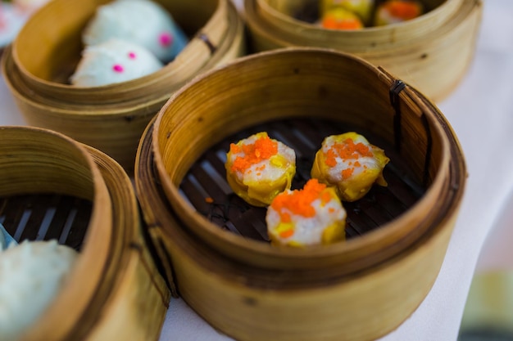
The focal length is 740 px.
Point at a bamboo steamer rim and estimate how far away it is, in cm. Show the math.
Position in the image: (292, 253)
Edges: (162, 185), (438, 195)
Size in the image = sqrt((438 - 162)^2 + (195 - 185)^2) = 276 px
Real size: about 13.4 cm
Depth = focal length * real size / size in the image = 740 * 13.4 / 276 = 35.9 cm
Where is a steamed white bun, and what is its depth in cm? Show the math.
Position in the image: (113, 64)
Edges: (71, 75), (155, 57)
Size in the image = sqrt((155 - 71)^2 + (75 - 57)^2) = 86 px
Real size: about 5.7 cm
Depth = focal length * real size / size in the image = 740 * 5.7 / 86 = 49.0 cm
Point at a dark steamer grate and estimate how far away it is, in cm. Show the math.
Position in the image: (305, 150)
Edges: (182, 182), (416, 182)
Size in the image = 416 - 182 = 234 px
Real size: about 14.6 cm
Depth = focal length * real size / size in the image = 740 * 14.6 / 234 = 46.2 cm
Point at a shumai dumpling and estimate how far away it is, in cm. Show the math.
Position in the image: (306, 217)
Edges: (266, 222), (345, 210)
Size in the image = sqrt((345 - 266)^2 + (222 - 210)^2) = 80 px
Real size: about 4.3 cm
Depth = focal length * real size / size in the image = 740 * 4.3 / 80 = 39.8 cm
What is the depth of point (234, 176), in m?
0.45
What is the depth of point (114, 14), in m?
0.54
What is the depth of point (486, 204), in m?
0.46
